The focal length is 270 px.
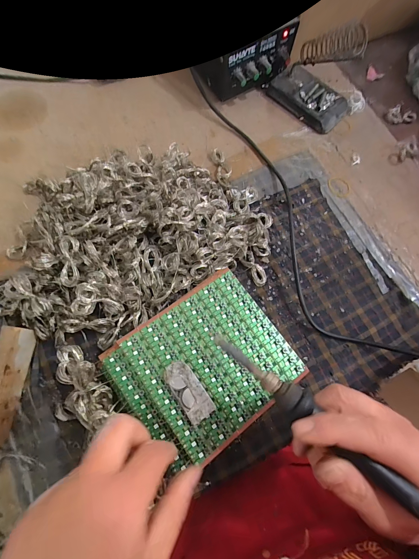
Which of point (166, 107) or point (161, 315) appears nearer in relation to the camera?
point (161, 315)

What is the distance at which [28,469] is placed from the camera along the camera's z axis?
244 mm

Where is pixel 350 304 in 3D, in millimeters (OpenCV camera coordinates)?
(160, 28, 309)

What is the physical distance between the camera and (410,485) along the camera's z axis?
6.06 inches

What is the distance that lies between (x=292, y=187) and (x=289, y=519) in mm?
359

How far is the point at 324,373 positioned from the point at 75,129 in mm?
434

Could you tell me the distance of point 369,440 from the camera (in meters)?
0.148

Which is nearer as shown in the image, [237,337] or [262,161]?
[237,337]

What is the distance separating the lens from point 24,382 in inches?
10.59

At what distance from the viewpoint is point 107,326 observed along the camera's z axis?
283 millimetres

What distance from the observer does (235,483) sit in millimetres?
293

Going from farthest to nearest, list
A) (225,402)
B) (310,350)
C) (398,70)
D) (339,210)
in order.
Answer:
(398,70), (339,210), (310,350), (225,402)

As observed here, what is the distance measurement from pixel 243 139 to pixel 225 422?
1.120 feet

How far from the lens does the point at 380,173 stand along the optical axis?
363 mm

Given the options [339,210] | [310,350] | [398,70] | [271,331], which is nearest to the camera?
[271,331]

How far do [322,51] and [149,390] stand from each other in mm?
441

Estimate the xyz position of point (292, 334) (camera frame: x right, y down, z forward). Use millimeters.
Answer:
(91, 60, 296)

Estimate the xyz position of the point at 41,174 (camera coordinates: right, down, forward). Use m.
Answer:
(-0.213, -0.133, 0.343)

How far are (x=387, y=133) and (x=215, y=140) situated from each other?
246mm

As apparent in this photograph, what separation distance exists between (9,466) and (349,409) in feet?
0.979

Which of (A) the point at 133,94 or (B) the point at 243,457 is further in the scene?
(A) the point at 133,94

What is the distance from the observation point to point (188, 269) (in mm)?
296

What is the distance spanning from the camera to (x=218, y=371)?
0.246 m
